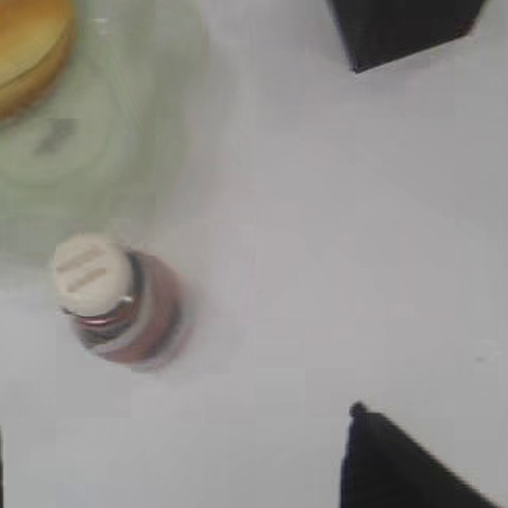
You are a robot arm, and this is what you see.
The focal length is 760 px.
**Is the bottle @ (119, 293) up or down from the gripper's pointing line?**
The gripper should go down.

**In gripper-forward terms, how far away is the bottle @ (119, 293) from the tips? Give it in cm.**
Close to 17.6 centimeters.

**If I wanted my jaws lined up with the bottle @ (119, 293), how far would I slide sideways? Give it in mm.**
18 millimeters left or so.

